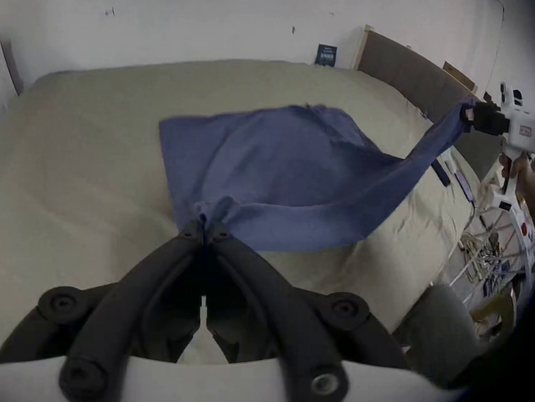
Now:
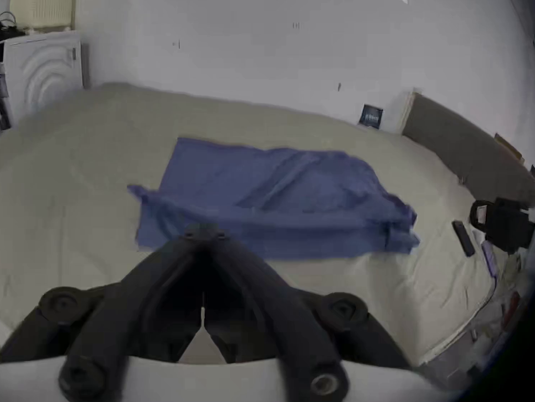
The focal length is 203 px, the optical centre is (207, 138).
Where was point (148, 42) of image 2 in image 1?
[77, 18]
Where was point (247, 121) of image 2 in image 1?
[214, 86]
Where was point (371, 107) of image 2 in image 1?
[325, 46]
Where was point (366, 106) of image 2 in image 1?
[320, 46]
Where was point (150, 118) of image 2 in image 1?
[108, 111]
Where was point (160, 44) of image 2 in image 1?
[91, 17]
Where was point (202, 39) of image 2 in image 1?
[139, 1]
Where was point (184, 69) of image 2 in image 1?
[125, 39]
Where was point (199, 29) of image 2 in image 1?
out of view
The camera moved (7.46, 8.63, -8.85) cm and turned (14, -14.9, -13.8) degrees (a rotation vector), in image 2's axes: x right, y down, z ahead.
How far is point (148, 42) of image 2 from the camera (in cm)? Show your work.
Same point in image 1: (77, 18)
Lens distortion: too large to triangulate
Estimated depth ≈ 106.9 cm
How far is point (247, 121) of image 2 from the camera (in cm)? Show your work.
Same point in image 1: (214, 86)
Lens distortion: small
Corrected for the turn = (214, 86) rotated by (-14, 14.9, 13.8) degrees = (274, 145)
Parallax in x = 274 - 247 = 27 px
Pixels from centre = 274 - 207 = 67 px
Depth = (focal length * move right - pixels from centre * move ahead) / parallax = (203 * 7.46 - 67 * (-8.85)) / 27 = (1514.38 - (-592.95)) / 27 = 2107.33 / 27 = 78.0 cm
